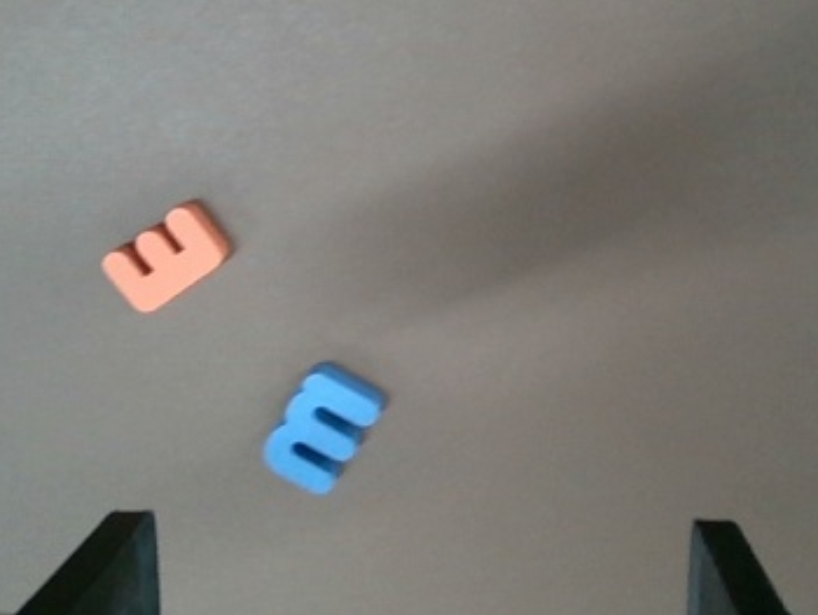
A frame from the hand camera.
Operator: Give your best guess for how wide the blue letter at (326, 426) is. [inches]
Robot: around 1.0 inches
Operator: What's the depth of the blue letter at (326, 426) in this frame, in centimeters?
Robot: around 27.0 centimeters
